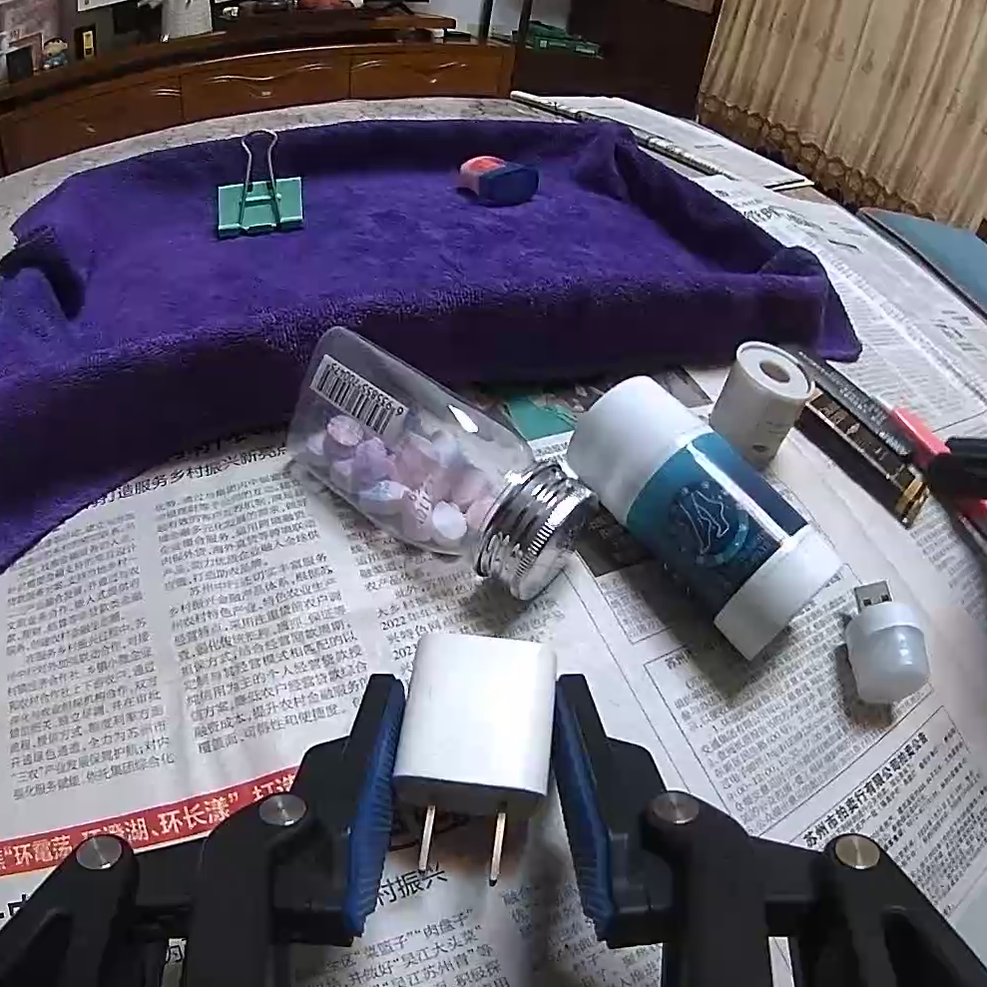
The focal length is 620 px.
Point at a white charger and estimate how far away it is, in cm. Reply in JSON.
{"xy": [476, 724], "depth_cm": 10.0}
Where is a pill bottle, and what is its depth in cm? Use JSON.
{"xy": [448, 480], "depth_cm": 13.8}
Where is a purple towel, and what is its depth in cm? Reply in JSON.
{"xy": [548, 295], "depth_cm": 17.7}
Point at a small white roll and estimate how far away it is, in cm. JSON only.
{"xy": [764, 394], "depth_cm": 17.6}
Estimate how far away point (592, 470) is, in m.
0.158
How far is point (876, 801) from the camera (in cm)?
12.5
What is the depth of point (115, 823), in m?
0.104
